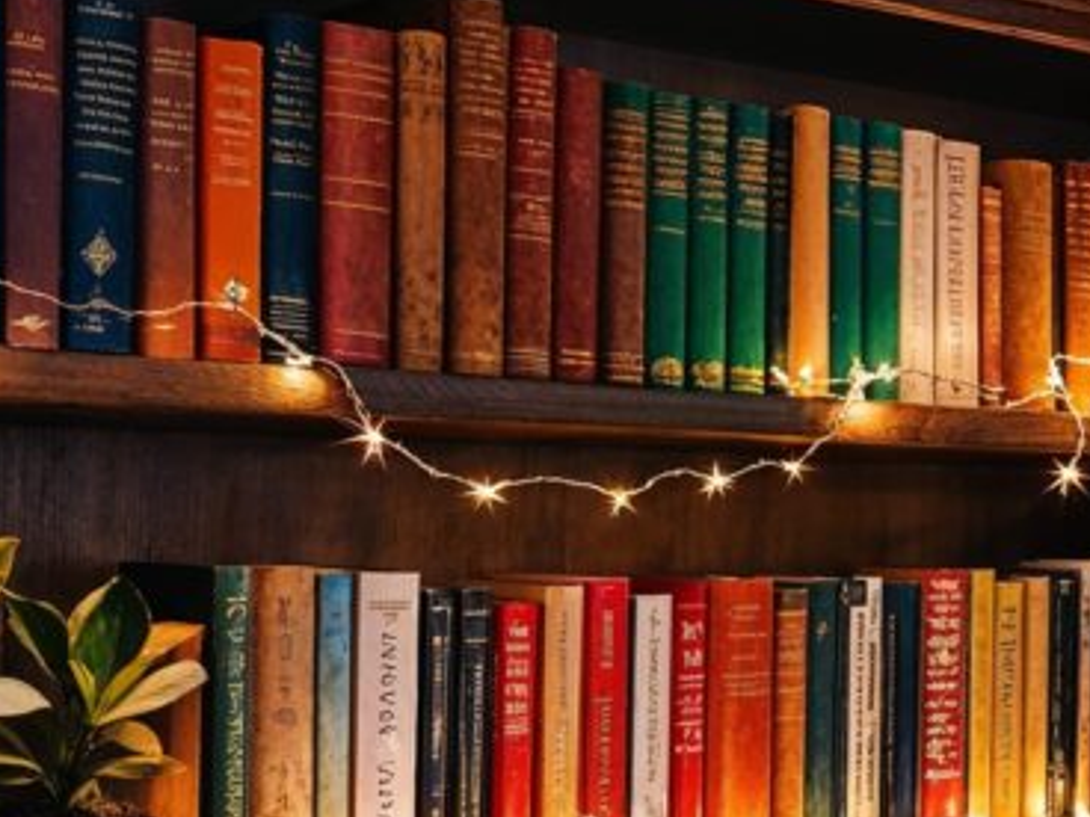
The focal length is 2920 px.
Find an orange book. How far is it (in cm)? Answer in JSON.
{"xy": [229, 196], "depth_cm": 180.6}
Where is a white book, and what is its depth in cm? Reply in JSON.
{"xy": [383, 744], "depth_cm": 190.4}
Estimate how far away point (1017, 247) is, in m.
2.232
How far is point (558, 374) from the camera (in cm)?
194.1
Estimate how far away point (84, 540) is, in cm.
196.6
